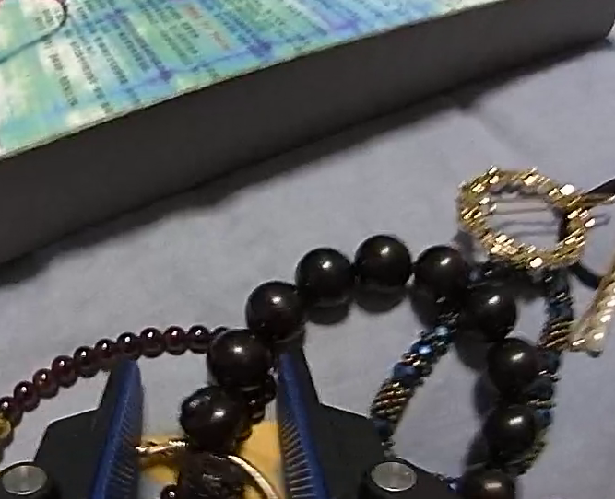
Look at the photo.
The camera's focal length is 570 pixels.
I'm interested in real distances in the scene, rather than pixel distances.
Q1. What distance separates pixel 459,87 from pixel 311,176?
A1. Straight line: 70 millimetres.

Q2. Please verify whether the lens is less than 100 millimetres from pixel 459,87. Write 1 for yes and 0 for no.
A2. 0

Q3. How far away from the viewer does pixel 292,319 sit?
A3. I'd say 129 millimetres.

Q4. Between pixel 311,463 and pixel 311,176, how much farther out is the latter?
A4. By about 80 millimetres.

